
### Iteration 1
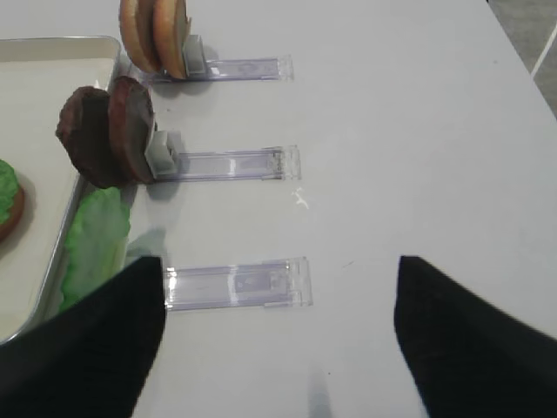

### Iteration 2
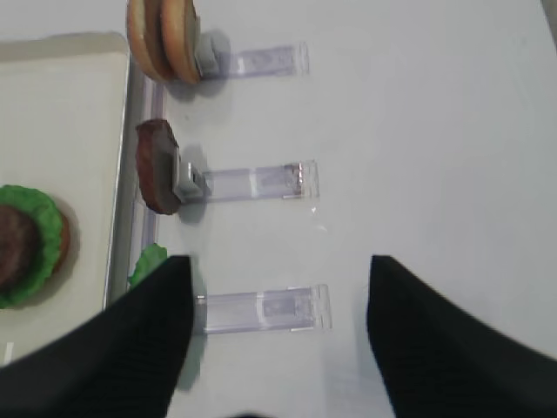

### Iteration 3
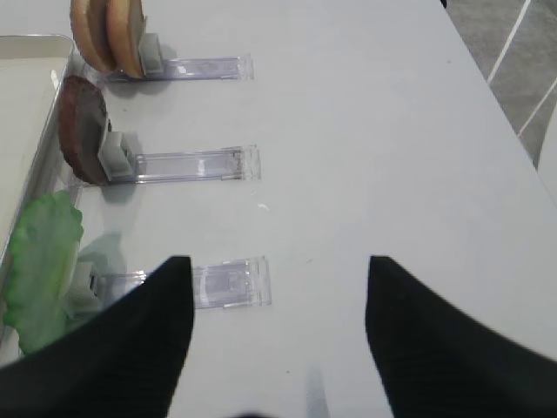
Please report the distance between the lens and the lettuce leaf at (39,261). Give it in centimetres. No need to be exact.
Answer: 26
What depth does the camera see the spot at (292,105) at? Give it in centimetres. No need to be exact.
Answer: 47
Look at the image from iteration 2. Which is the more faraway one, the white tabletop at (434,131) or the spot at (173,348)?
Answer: white tabletop at (434,131)
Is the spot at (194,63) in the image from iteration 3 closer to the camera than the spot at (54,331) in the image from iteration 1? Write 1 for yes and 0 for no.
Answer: 0
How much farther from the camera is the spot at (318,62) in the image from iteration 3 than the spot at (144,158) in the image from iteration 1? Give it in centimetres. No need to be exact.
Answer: 14
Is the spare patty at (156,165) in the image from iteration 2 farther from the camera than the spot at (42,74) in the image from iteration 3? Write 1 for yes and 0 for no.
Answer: 0
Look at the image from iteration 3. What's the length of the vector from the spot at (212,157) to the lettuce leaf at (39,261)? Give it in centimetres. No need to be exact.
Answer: 19
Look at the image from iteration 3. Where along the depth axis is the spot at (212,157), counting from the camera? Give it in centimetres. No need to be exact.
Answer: 42
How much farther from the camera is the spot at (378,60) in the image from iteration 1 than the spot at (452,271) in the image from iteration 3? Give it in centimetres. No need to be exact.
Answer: 16
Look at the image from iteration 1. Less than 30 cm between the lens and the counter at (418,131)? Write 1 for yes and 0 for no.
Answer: 0
